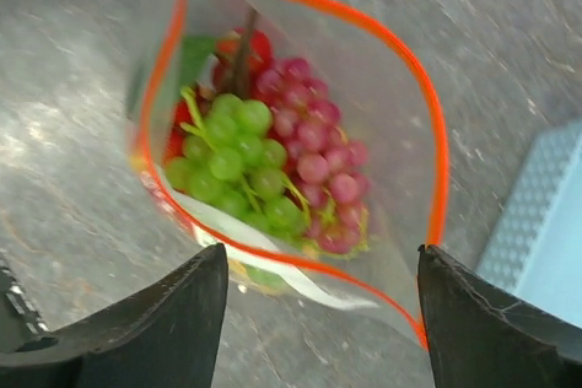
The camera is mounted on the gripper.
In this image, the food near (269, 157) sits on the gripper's left.
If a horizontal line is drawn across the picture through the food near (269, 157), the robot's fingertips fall below it.
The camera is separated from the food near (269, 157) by 11.0 inches.
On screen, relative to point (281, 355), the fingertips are higher.
